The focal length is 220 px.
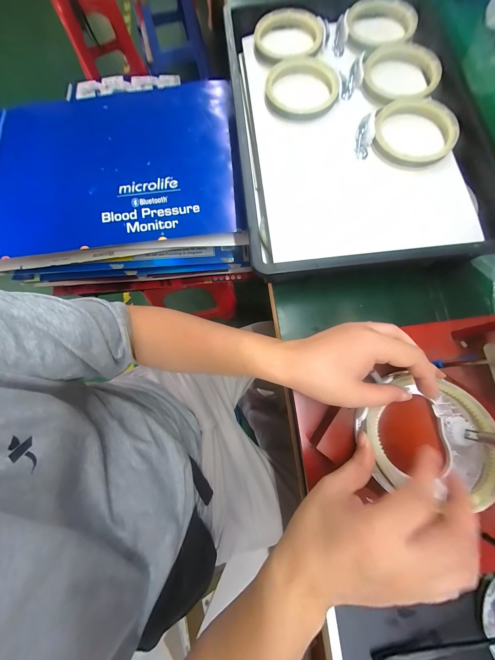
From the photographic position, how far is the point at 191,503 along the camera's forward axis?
1.177 feet

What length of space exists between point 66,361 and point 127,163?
428mm

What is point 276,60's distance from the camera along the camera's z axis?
1.325 ft

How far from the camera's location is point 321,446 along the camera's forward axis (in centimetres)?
24.6

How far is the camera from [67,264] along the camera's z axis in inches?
18.11

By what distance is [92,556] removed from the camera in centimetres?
21.8

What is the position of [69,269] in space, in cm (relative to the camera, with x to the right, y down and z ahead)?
(-38.1, -13.0, 47.6)

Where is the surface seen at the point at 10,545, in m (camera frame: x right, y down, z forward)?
(-0.167, 0.151, 0.156)

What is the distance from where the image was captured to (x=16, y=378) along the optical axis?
186 mm

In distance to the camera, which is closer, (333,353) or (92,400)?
(333,353)

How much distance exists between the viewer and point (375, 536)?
0.16 m

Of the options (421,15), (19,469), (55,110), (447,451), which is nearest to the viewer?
(19,469)

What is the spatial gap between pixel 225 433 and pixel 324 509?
33.2 cm

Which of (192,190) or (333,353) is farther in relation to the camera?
(192,190)

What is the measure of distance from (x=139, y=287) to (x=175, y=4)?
1832 millimetres

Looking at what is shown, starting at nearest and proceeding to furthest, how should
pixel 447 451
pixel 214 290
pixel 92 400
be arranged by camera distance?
pixel 447 451 < pixel 92 400 < pixel 214 290

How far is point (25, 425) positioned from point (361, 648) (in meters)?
0.46

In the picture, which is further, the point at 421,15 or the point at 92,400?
the point at 421,15

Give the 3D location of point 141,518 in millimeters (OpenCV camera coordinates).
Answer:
(-139, 247, 290)

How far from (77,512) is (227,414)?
0.30 meters

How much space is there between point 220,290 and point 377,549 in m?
0.88

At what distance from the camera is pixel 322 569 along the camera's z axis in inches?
6.89

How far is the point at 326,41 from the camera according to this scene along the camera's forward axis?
40.5 centimetres
